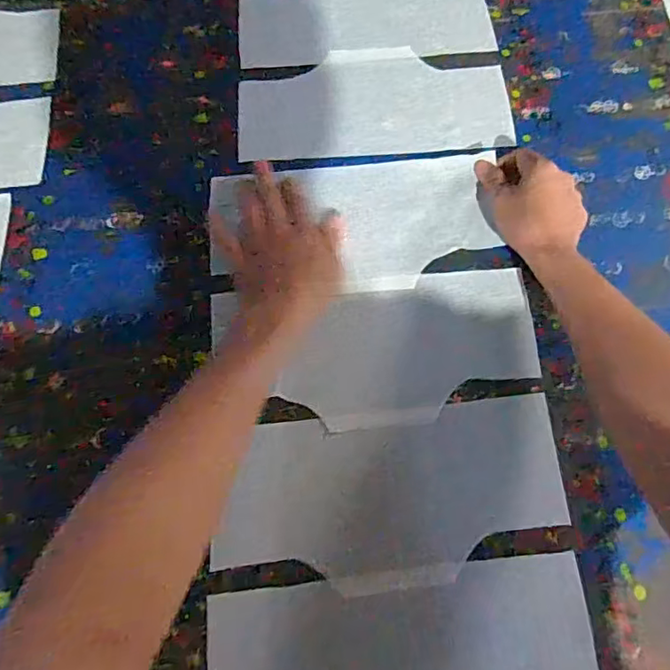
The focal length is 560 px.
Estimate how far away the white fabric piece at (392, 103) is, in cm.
61.5
